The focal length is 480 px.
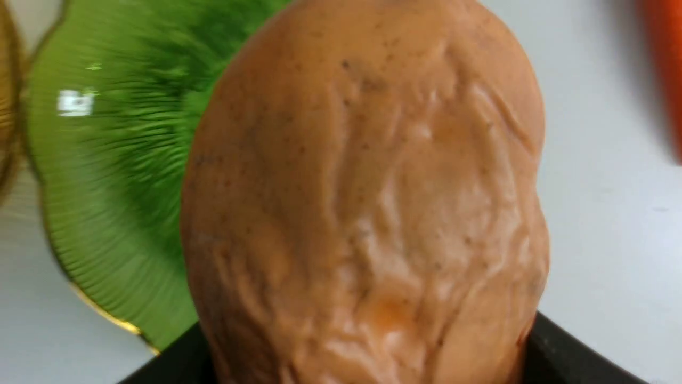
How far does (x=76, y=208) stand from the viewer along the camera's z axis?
11.13 inches

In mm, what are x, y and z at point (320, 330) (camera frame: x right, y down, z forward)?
(-4, 18, 69)

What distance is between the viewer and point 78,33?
27.7 centimetres

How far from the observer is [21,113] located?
0.275 meters

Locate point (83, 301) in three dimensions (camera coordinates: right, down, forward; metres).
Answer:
(-0.161, 0.061, 0.292)

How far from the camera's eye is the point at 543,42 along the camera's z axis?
28.0cm

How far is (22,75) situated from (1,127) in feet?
0.103

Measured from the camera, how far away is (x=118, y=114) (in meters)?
0.289

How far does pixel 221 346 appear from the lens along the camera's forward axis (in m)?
0.079

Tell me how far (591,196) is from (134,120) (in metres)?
0.270

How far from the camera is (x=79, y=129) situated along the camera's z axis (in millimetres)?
286

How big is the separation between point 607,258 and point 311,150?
0.255m

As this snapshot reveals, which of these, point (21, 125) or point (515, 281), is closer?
point (515, 281)

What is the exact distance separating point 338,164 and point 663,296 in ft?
0.893

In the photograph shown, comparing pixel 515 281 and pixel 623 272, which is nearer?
pixel 515 281

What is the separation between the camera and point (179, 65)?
0.288 meters

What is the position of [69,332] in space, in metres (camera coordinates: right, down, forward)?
(-0.170, 0.079, 0.293)

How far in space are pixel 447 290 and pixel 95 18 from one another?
28.6 cm

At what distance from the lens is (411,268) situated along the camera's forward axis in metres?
0.070

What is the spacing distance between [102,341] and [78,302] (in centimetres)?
2.7
